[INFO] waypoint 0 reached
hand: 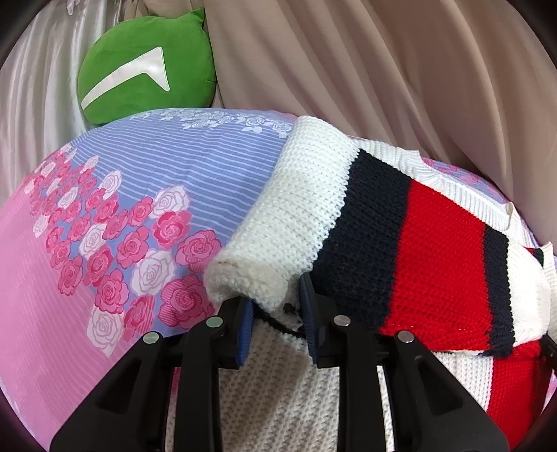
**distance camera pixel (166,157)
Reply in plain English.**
Pixel (166,157) sits 7.9 inches from the camera.

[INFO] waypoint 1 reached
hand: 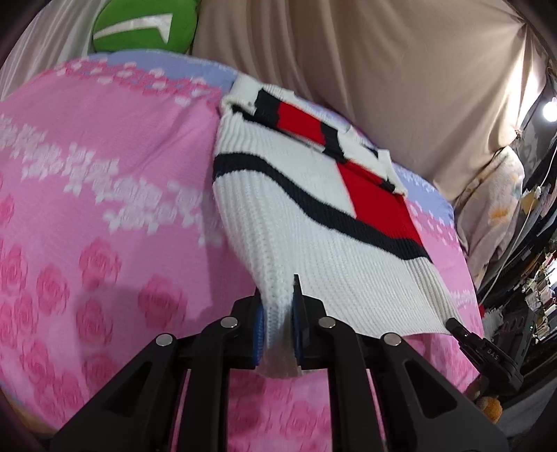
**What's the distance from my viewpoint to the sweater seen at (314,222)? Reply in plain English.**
The depth of the sweater seen at (314,222) is 8.7 inches.

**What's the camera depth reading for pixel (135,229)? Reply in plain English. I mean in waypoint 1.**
From where the picture was taken, pixel (135,229) is about 5.6 inches away.

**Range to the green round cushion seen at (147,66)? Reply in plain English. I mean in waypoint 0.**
The distance from the camera to the green round cushion seen at (147,66) is 10.1 inches.

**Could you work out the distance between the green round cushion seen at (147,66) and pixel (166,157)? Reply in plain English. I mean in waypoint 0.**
The actual distance between the green round cushion seen at (147,66) and pixel (166,157) is close to 10.3 inches.

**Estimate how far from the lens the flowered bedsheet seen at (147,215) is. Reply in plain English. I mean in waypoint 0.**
The range from the camera to the flowered bedsheet seen at (147,215) is 6.3 inches.

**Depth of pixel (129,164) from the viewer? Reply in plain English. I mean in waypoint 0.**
The estimated depth of pixel (129,164) from the camera is 7.9 inches.

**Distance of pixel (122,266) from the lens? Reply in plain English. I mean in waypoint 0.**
As far as I can tell, pixel (122,266) is 5.1 inches from the camera.

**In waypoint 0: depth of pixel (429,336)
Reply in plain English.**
The scene depth at pixel (429,336) is 3.5 inches.

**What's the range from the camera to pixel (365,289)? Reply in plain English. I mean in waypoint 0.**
The z-distance from the camera to pixel (365,289) is 4.1 inches.

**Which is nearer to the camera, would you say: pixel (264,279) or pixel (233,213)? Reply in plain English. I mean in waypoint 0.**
Measured from the camera, the closer of pixel (264,279) and pixel (233,213) is pixel (264,279).

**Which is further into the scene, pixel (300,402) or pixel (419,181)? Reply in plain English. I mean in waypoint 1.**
Of the two, pixel (300,402) and pixel (419,181), the farther is pixel (419,181).

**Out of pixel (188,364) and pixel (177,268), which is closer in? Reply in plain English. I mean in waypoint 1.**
From the camera's viewpoint, the closer of pixel (188,364) and pixel (177,268) is pixel (188,364).

